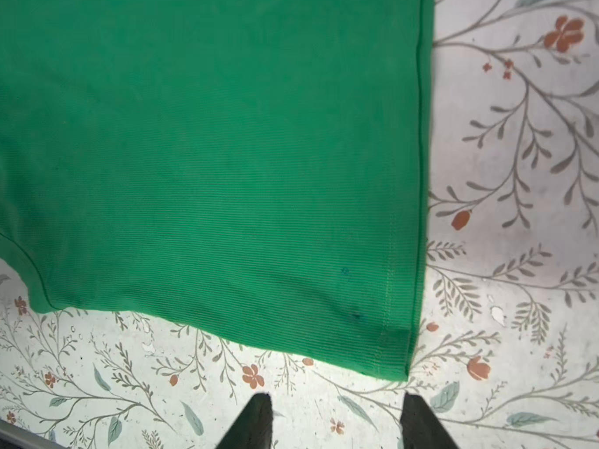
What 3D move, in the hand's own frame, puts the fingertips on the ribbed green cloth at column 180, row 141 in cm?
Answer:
11.1 cm left, 5.3 cm up, 16.0 cm forward
